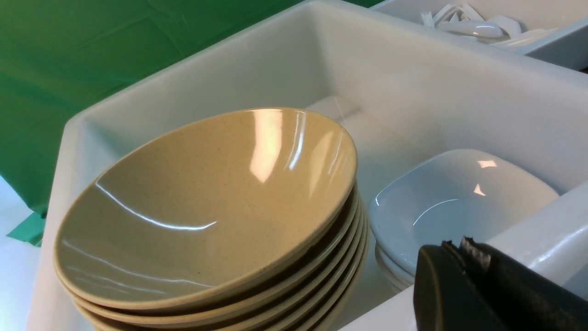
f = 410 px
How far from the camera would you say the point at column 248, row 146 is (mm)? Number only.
387
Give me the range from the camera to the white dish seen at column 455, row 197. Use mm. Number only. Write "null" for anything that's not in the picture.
352
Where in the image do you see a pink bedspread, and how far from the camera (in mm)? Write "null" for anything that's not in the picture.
null
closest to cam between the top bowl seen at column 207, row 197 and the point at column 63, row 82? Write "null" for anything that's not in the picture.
top bowl seen at column 207, row 197
